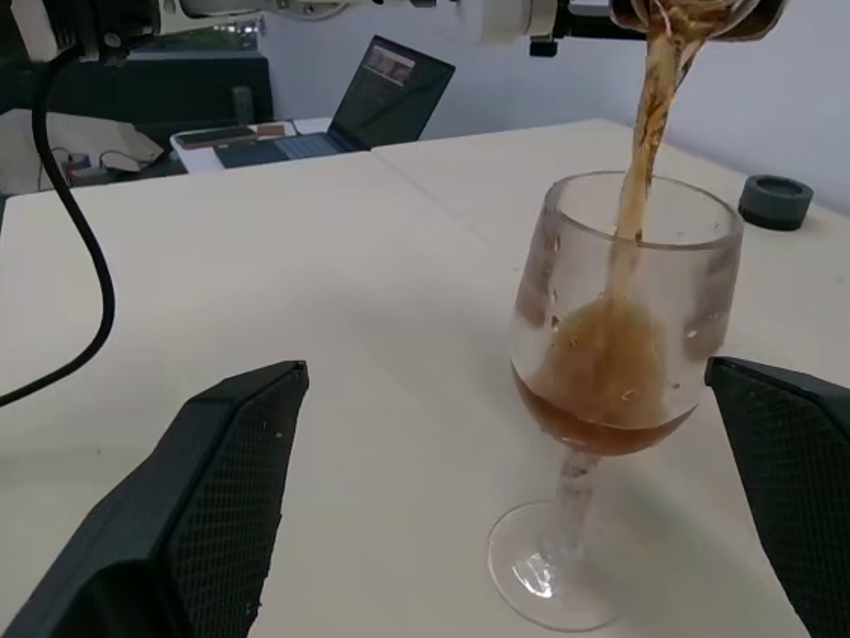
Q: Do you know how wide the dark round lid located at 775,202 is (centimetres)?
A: 6.1 cm
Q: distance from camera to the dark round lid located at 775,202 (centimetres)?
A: 57.9 cm
